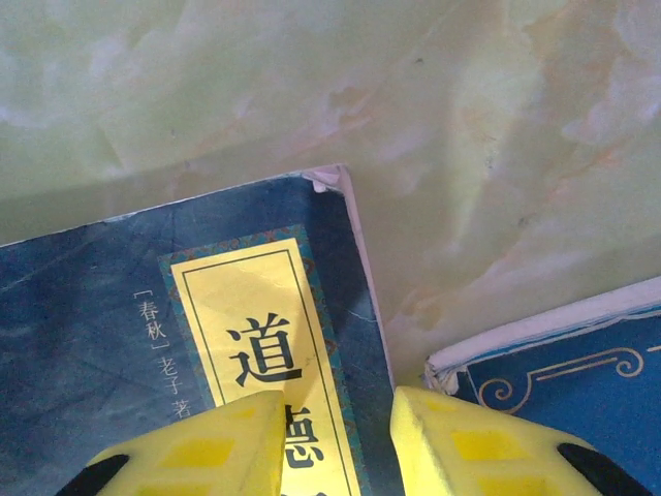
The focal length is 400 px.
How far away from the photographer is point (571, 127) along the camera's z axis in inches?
3.27

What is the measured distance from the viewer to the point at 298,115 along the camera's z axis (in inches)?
3.61

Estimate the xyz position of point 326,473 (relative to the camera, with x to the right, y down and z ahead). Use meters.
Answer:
(-0.002, 0.055, 0.098)

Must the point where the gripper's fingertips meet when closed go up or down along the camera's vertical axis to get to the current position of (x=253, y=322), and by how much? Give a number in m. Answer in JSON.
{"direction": "up", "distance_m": 0.020}

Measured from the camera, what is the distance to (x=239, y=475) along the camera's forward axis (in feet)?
0.19

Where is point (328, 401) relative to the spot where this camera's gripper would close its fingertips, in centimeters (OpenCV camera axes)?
(-0.3, -0.1, 0.1)

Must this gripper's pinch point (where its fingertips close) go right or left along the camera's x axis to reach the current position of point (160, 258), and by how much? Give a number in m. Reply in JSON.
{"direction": "left", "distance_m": 0.041}

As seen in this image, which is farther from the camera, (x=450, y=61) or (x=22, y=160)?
(x=22, y=160)

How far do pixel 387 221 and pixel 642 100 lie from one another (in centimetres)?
5.6

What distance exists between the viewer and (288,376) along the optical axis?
0.306 feet

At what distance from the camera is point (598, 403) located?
85 mm

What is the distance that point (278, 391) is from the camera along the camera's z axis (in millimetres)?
90

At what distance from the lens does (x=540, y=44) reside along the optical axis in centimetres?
8.1

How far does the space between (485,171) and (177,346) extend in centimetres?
8.1

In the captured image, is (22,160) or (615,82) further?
(22,160)

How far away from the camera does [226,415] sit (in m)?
0.08

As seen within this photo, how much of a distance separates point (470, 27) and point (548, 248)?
0.05 metres

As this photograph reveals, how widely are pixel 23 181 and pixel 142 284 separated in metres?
0.05

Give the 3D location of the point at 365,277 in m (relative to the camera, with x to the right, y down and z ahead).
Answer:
(0.007, 0.006, 0.088)

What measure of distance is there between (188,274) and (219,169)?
26 mm

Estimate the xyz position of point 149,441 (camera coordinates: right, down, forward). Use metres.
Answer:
(-0.031, 0.033, 0.067)

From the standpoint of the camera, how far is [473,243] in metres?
0.09

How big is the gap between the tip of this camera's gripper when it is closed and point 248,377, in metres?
0.02
